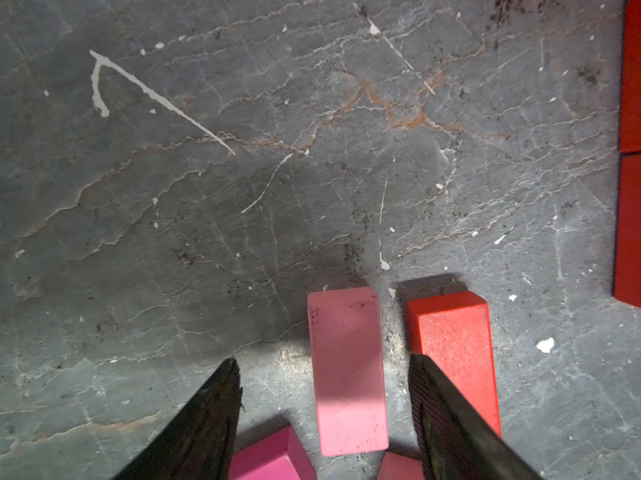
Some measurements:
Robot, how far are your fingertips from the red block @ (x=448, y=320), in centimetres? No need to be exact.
5cm
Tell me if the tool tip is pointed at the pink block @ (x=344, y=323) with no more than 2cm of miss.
yes
